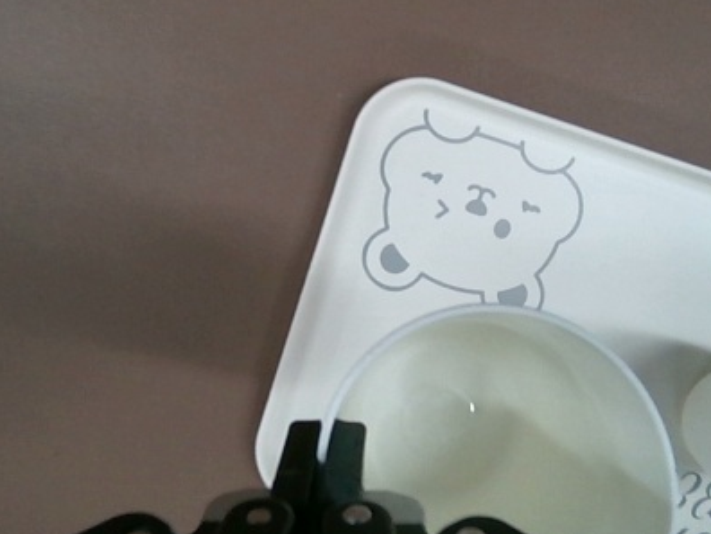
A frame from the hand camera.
Between the tray @ 650,218 and the point at 437,85, how far is it (centimeters)? Just the number.
Answer: 12.7
How far off is the tray @ 650,218 from whoever took this picture (centimeters)? Just the number.
Answer: 34.4
Compute the norm of the vector from the point at 394,150 to the point at 584,227. Give it in centimeters. Just the number.
Answer: 10.2
Can you tell how far the point at 473,60 is from the camera (centimeters)? Just the number.
Answer: 33.5
depth of the point at 406,353
Give it in centimeters. Just the number.
Answer: 22.4
